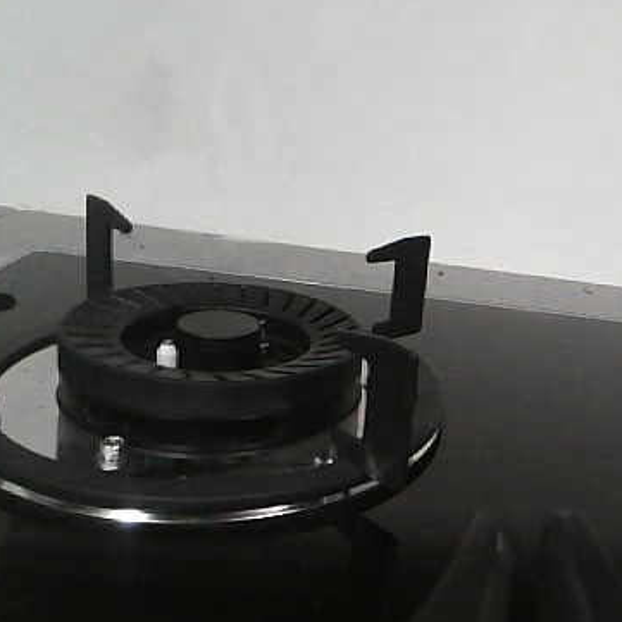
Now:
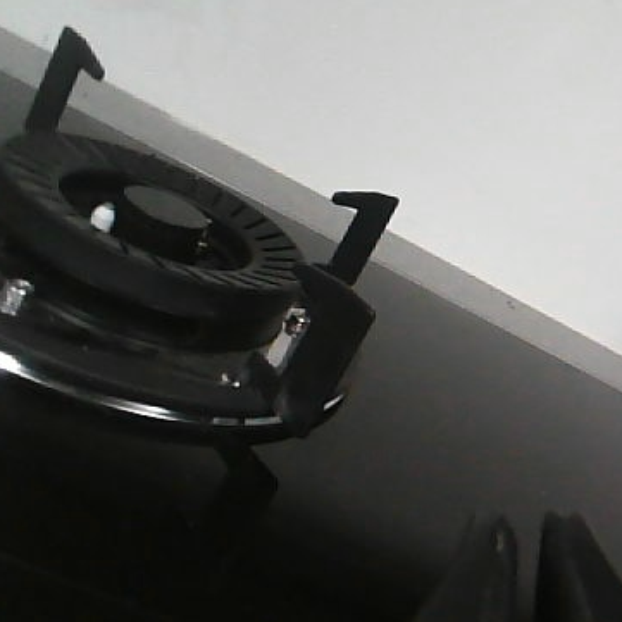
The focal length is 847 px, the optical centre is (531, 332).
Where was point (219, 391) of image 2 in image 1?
[316, 474]
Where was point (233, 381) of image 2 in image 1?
[326, 460]
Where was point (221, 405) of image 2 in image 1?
[321, 486]
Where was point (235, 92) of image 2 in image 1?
[267, 192]
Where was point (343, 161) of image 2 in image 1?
[384, 216]
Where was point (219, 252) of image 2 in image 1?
[283, 346]
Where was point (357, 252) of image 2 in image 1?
[410, 298]
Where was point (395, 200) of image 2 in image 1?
[426, 238]
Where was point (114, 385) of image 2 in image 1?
[218, 502]
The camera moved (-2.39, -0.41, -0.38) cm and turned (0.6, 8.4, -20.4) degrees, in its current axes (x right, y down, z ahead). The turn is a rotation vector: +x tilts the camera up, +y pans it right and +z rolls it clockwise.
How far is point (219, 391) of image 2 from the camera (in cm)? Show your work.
Match in image 1: (316, 474)
Lens distortion: small
Corrected for the turn = (316, 474) rotated by (-0.6, -8.4, 20.4) degrees = (139, 380)
Disparity in x = 139 - 219 = -80 px
Pixels from centre = 139 - 531 = -392 px
Depth = (focal length * move right - pixels from centre * move ahead) / disparity = (847 * (-2.39) - (-392) * (-0.38)) / (-80) = (-2024.33 - 148.96) / (-80) = -2173.29 / (-80) = 27.2 cm
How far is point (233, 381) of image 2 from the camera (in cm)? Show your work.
Match in image 1: (326, 460)
Lens distortion: small
Corrected for the turn = (326, 460) rotated by (-0.6, -8.4, 20.4) degrees = (155, 369)
Disparity in x = 155 - 233 = -78 px
Pixels from centre = 155 - 531 = -376 px
Depth = (focal length * move right - pixels from centre * move ahead) / disparity = (847 * (-2.39) - (-376) * (-0.38)) / (-78) = (-2024.33 - 142.88) / (-78) = -2167.21 / (-78) = 27.8 cm
